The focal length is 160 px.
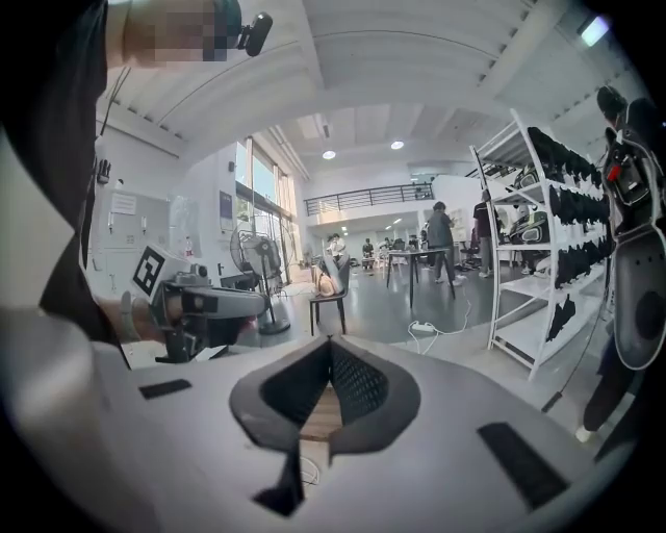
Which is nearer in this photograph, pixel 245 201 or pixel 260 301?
pixel 260 301

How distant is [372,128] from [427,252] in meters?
5.135

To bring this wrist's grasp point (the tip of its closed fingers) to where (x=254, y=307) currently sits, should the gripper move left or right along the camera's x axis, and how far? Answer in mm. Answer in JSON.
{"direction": "left", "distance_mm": 89}

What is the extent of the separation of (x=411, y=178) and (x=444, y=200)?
1.636 meters

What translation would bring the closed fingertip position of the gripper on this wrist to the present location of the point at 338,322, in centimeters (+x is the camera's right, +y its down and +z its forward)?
(13.3, 77.3, 181.9)

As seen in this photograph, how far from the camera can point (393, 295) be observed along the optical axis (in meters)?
2.628

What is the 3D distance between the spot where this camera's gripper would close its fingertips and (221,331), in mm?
189

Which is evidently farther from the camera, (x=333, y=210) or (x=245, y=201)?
(x=333, y=210)

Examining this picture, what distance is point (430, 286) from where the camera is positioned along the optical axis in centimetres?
272.8

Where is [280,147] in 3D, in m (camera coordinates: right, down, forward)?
(-1.730, -3.955, 4.822)

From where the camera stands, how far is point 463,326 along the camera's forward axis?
47.63 inches

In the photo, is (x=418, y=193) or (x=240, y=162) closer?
(x=240, y=162)

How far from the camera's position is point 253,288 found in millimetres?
2670

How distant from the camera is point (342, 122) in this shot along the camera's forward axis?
4227 mm

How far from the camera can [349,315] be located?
207.2 centimetres

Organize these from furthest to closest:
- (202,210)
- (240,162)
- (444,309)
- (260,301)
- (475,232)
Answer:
(475,232) > (240,162) > (202,210) > (444,309) > (260,301)

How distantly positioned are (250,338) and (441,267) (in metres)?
3.642

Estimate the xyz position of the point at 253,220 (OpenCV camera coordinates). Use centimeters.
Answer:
(-189.4, -94.4, 367.2)

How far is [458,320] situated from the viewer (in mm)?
1344

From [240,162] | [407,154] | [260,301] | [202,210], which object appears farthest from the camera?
[407,154]

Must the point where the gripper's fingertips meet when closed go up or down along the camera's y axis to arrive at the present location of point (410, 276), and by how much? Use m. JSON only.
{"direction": "down", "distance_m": 0.213}

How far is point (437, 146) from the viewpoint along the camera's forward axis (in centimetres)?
466.0

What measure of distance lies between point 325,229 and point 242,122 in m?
5.046

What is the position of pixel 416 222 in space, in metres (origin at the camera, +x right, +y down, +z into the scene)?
(3.694, -1.495, 6.022)

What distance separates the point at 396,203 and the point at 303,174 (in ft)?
13.284

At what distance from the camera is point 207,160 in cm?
196.2

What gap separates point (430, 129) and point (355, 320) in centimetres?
676.2
